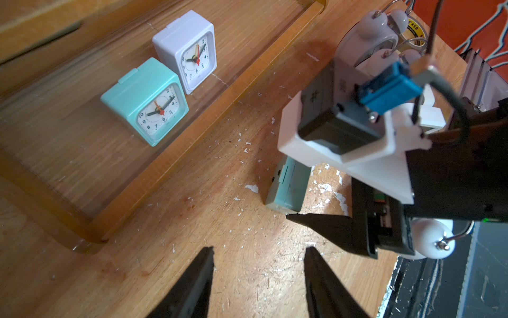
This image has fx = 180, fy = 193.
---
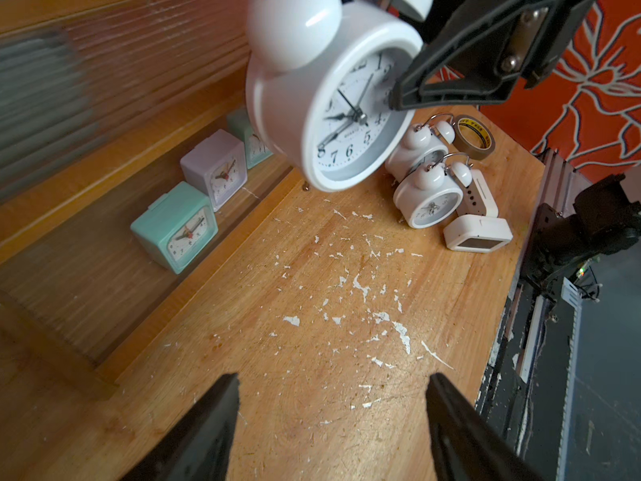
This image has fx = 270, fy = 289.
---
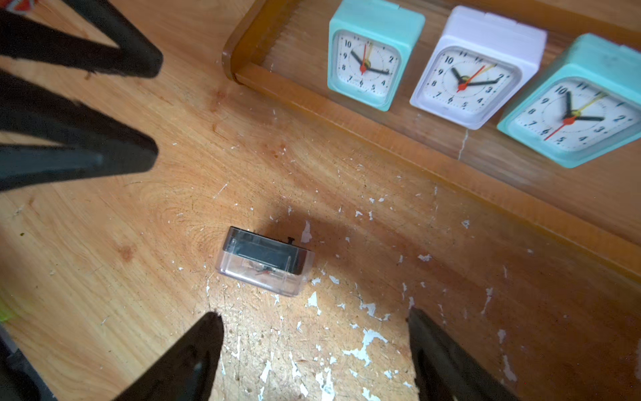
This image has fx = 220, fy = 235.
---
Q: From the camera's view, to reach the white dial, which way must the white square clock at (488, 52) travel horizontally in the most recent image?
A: left
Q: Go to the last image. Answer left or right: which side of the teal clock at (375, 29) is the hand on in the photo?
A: left
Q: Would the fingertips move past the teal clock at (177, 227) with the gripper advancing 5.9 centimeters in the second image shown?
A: no
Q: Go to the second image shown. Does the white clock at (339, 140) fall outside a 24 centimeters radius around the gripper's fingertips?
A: no
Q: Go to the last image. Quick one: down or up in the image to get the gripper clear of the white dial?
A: down
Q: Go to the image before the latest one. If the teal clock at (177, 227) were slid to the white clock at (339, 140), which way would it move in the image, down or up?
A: up
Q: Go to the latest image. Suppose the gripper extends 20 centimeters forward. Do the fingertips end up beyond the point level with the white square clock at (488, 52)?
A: yes
